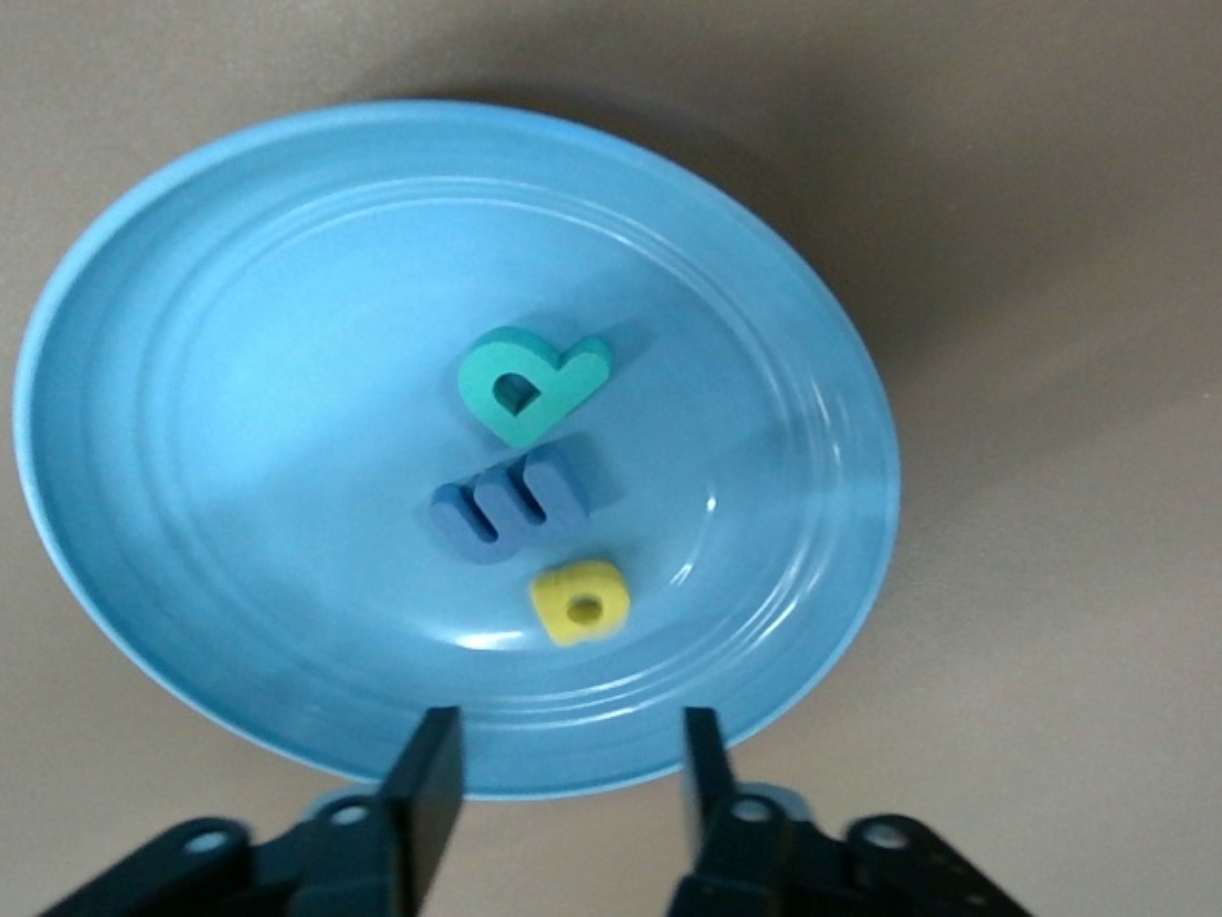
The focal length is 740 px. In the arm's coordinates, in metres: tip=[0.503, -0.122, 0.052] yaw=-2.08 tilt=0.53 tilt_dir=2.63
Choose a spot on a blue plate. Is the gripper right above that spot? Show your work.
Blue plate: at (210, 365)
Where the gripper would land: (578, 600)
Error right in the picture ≈ -0.078 m
Error up in the picture ≈ 0.071 m
Picture right, in the arm's axes = (cos(yaw), sin(yaw)) = (cos(-2.08), sin(-2.08)) = (-0.487, -0.873)
Picture up, in the arm's axes = (-sin(yaw), cos(yaw)) = (0.873, -0.487)
Move = error right · picture right + error up · picture up = -0.078 · (-0.487, -0.873) + 0.071 · (0.873, -0.487) = (0.100, 0.034) m
Goal = tip + move = (0.503, -0.122) + (0.100, 0.034) = (0.603, -0.088) m
Length of the move = √(0.100² + 0.034²) = 0.106 m
Lined up (within 0.02 m)? 0.106 ≥ 0.02, so no
